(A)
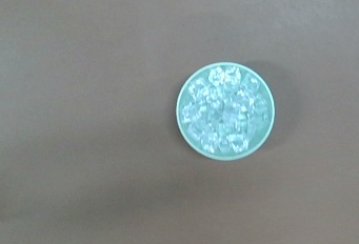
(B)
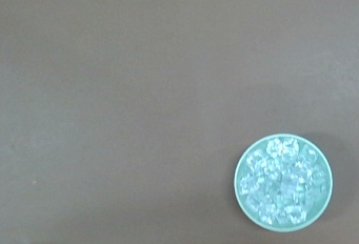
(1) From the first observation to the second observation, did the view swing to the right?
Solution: no
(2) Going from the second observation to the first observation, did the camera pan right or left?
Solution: right
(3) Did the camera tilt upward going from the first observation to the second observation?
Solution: yes
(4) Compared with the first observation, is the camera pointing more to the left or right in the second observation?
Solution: left
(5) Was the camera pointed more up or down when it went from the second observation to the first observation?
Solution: down
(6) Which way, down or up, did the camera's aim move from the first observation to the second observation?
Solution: up
